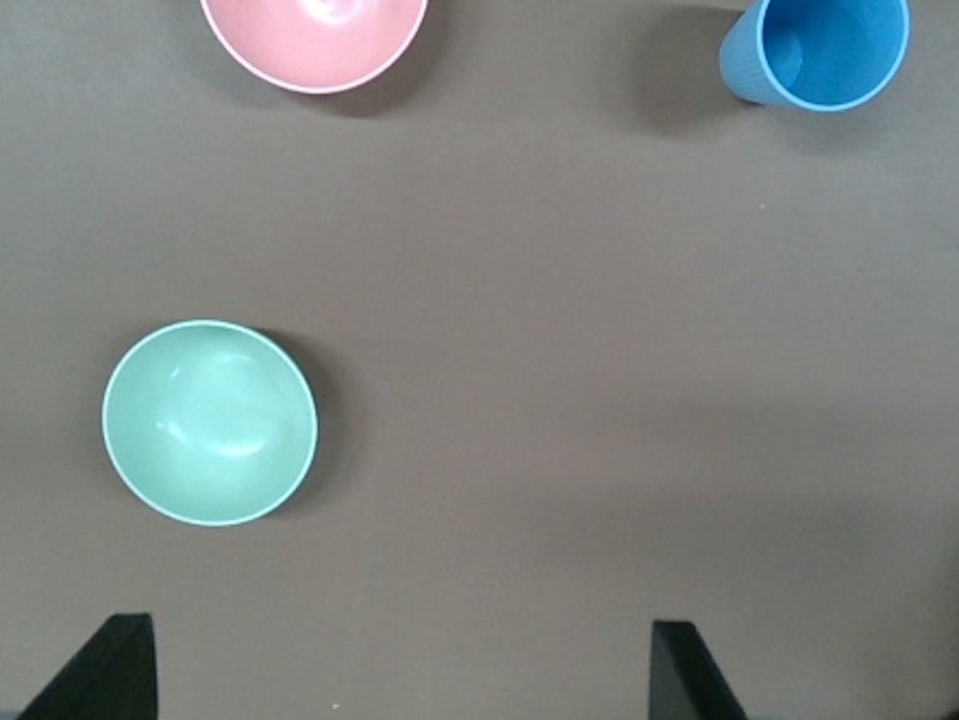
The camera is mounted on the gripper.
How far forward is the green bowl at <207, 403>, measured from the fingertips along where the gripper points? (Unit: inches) ~16.3 inches.
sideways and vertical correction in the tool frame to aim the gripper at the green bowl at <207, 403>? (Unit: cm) 16.3 centimeters left / 3.8 centimeters down.
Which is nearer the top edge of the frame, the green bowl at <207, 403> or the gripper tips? The green bowl at <207, 403>.
